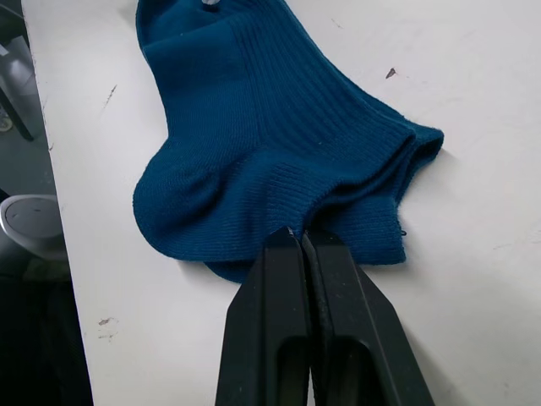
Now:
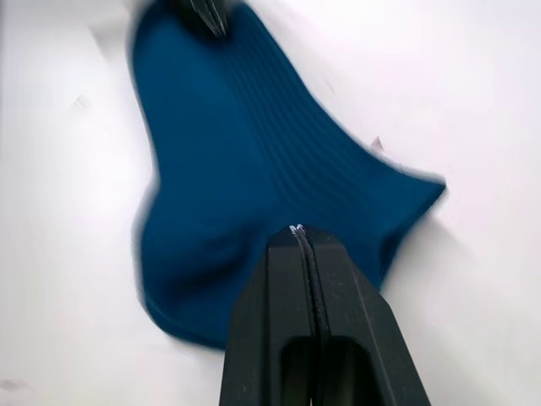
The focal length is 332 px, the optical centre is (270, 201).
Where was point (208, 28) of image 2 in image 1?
out of view
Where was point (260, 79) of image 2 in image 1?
[261, 32]
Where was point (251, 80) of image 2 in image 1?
[253, 35]
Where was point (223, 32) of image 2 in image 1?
out of view
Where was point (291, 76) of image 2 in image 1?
[290, 22]
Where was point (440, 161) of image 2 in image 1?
[454, 76]
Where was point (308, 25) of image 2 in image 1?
out of view
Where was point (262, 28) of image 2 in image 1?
out of view
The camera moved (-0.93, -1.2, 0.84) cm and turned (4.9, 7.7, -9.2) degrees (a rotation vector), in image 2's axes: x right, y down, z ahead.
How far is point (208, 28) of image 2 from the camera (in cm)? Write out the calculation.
In image 1: out of view, so can't triangulate
Estimated depth ≈ 17.6 cm
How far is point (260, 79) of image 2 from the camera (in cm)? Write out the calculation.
In image 1: (261, 32)
Lens distortion: small
Without the rotation = (261, 32) rotated by (-4.9, -7.7, 9.2) degrees = (242, 62)
Disparity in x = 242 - 260 = -18 px
Pixels from centre = 242 - 270 = -28 px
Depth = (focal length · move right - pixels from centre · move ahead) / disparity = (332 · (-0.93) - (-28) · 0.84) / (-18) = (-308.76 - (-23.52)) / (-18) = -285.24 / (-18) = 15.8 cm
